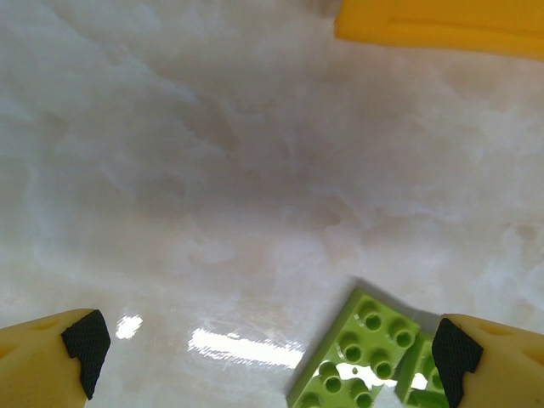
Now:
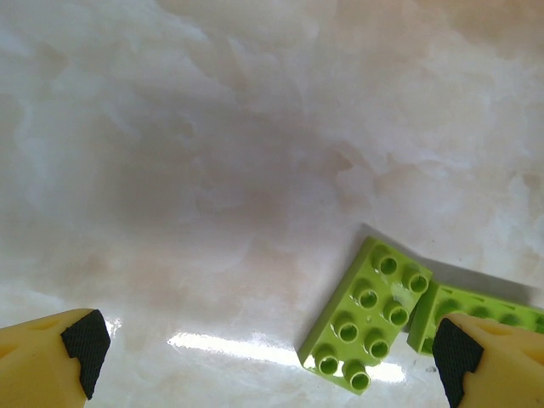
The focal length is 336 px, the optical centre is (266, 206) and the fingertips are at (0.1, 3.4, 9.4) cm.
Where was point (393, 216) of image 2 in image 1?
[382, 267]
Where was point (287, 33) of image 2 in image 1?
[276, 94]
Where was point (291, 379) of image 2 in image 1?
out of view
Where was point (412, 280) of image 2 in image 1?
[398, 335]
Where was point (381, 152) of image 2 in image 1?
[370, 206]
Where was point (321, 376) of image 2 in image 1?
out of view
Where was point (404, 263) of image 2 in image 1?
[390, 317]
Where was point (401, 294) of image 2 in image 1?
[387, 348]
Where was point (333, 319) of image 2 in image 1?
[319, 370]
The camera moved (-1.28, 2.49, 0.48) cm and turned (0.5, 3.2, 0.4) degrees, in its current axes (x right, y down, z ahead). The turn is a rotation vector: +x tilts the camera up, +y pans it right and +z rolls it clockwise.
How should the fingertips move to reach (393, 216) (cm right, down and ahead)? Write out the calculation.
Match in image 1: (382, 267)
Lens distortion: small
Corrected for the turn = (382, 267) rotated by (-0.5, -3.2, -0.4) degrees = (362, 268)
Shift in y = 268 − 216 = 52 px
Pixels from centre = 268 − 206 = 62 px
Depth = (focal length × move down − pixels from centre × move ahead) / shift = (336 × 2.49 − 62 × 0.48) / 52 = (836.64 − 29.76) / 52 = 806.88 / 52 = 15.5 cm
Right of the camera = (x − centre x) × depth / focal length = (393 − 266) × 15.5 / 336 = 5.9 cm
Down from the camera = (y − centre y) × depth / focal length = (216 − 206) × 15.5 / 336 = 0.5 cm
From the fingertips = (right, down, depth) − fingertips = (5.9, 0.5, 15.5) − (0.1, 3.4, 9.4) = (5.8, -2.9, 6.1) cm
Would the fingertips close on that exact spot? no
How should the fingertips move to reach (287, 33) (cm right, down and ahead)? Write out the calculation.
Match in image 1: (276, 94)
Lens distortion: small
Corrected for the turn = (276, 94) rotated by (-0.5, -3.2, -0.4) degrees = (256, 97)
Shift in y = 97 − 33 = 64 px
Pixels from centre = 97 − 206 = -109 px
Depth = (focal length × move down − pixels from centre × move ahead) / shift = (336 × 2.49 − (-109) × 0.48) / 64 = (836.64 − (-52.32)) / 64 = 888.96 / 64 = 13.9 cm
Right of the camera = (x − centre x) × depth / focal length = (287 − 266) × 13.9 / 336 = 0.9 cm
Down from the camera = (y − centre y) × depth / focal length = (33 − 206) × 13.9 / 336 = -7.2 cm
From the fingertips = (right, down, depth) − fingertips = (0.9, -7.2, 13.9) − (0.1, 3.4, 9.4) = (0.8, -10.6, 4.5) cm
Would the fingertips close on that exact spot? no
